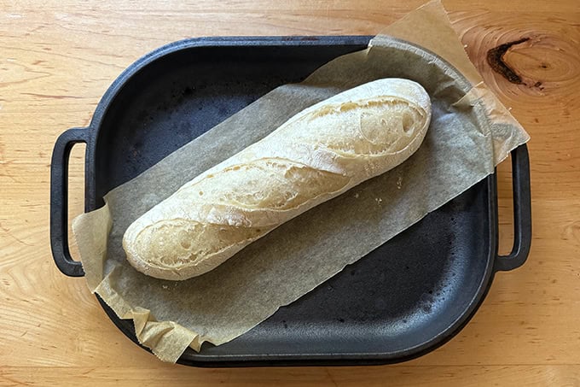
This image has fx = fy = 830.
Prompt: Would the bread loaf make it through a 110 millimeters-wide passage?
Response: Yes.

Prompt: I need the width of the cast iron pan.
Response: Approx. 315 millimeters.

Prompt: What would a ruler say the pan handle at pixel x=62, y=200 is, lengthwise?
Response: Approx. 114 millimeters.

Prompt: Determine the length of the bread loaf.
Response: Approx. 282 millimeters.

